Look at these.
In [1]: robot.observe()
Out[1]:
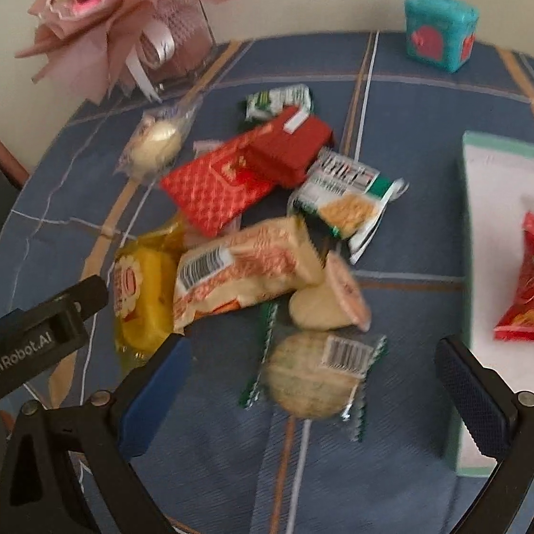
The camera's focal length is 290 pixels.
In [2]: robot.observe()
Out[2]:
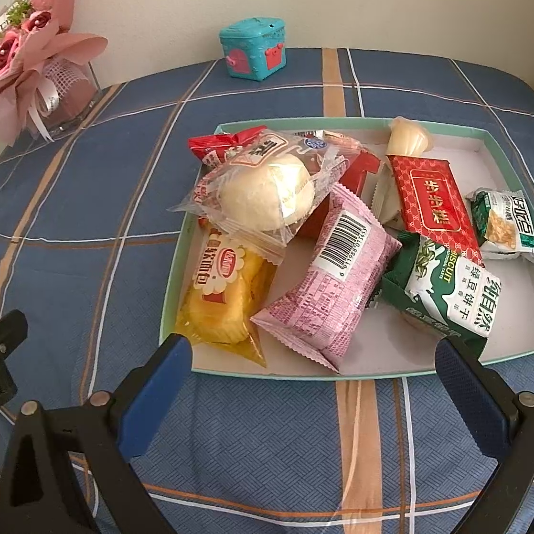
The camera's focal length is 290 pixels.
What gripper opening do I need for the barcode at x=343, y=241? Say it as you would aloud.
Two centimetres.

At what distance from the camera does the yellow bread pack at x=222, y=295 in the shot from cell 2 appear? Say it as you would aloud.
Sixteen centimetres.

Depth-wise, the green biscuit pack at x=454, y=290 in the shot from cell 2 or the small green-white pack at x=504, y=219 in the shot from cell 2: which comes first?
The green biscuit pack.

